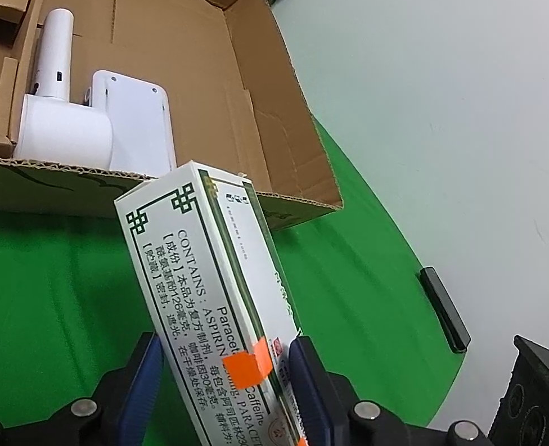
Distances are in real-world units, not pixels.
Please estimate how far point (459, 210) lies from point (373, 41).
47 centimeters.
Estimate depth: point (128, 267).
20 centimeters.
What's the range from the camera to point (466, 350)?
57 centimeters.
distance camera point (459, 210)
64 centimeters.
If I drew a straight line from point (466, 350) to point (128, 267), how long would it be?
63 centimeters.
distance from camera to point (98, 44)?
25 centimeters.
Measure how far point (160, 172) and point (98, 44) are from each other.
15 centimeters.
